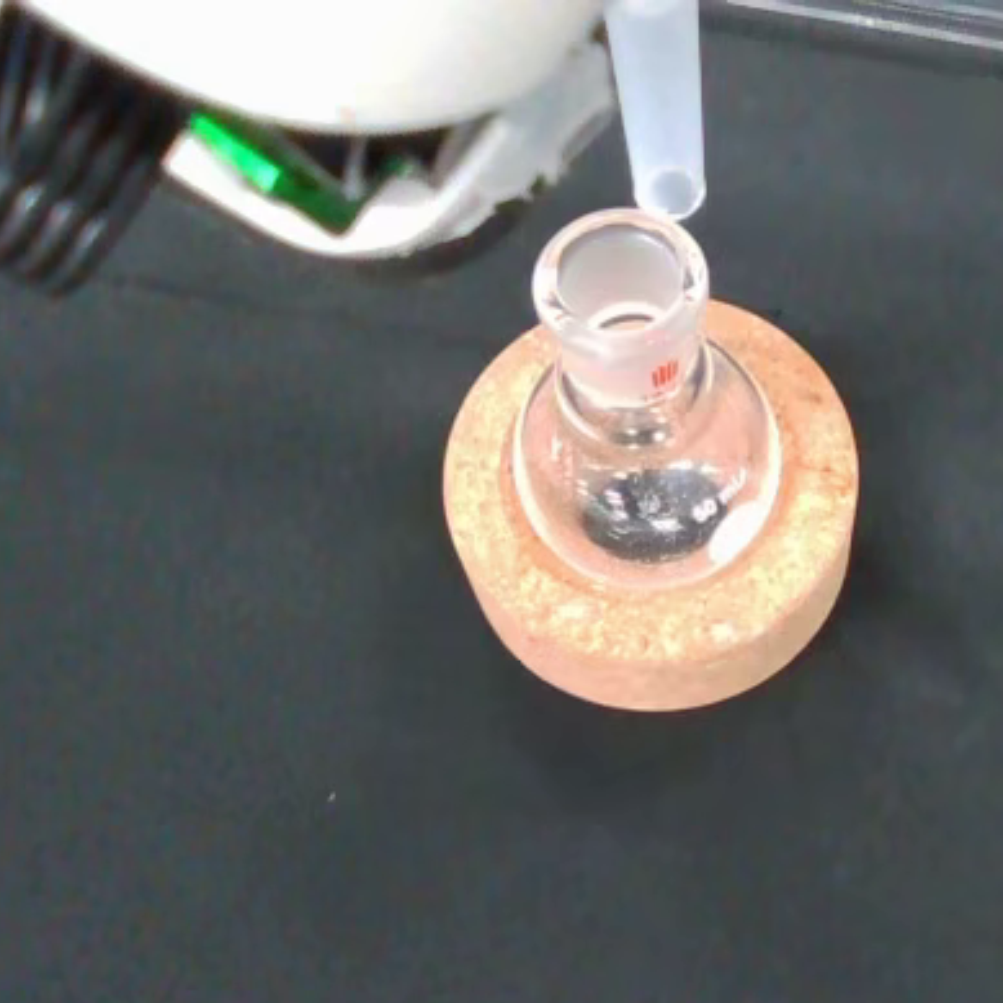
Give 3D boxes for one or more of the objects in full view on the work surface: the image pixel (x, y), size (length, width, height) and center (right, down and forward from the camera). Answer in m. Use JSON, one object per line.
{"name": "small clear glass object", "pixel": [645, 455], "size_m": [0.047, 0.033, 0.094], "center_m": [0.025, -0.007, 0.281]}

